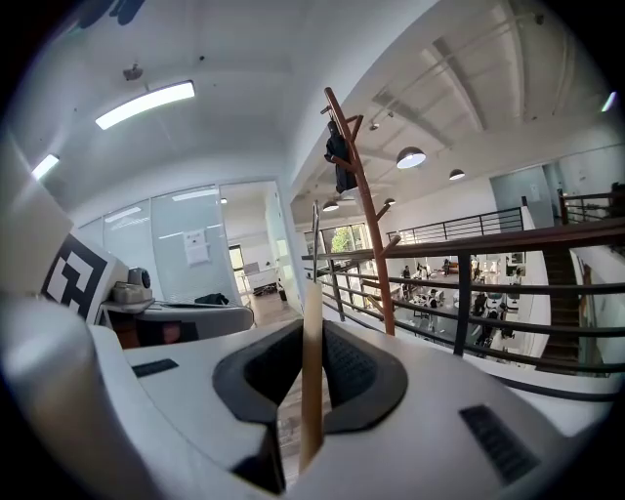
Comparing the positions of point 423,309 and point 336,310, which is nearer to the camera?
point 423,309

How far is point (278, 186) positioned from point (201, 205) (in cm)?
124.3

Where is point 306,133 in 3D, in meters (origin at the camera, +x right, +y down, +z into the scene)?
(-0.103, -1.374, 1.493)

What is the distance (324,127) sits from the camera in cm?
115.9

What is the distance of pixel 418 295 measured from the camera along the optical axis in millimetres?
4810

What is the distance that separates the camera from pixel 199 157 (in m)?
1.796

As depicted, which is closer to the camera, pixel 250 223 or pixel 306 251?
pixel 250 223

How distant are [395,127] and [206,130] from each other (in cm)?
400.5

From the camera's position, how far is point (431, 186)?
424.0 cm

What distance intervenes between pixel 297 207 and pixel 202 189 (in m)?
3.702

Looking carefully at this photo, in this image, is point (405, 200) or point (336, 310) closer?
point (336, 310)

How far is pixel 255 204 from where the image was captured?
13.691ft

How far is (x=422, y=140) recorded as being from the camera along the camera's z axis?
10.061 ft

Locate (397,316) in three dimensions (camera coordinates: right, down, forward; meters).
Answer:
(2.548, 2.093, 3.952)

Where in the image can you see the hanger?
(310, 391)

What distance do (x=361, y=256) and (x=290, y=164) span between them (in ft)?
6.029

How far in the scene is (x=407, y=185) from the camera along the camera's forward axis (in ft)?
16.673

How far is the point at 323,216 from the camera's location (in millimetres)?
5762
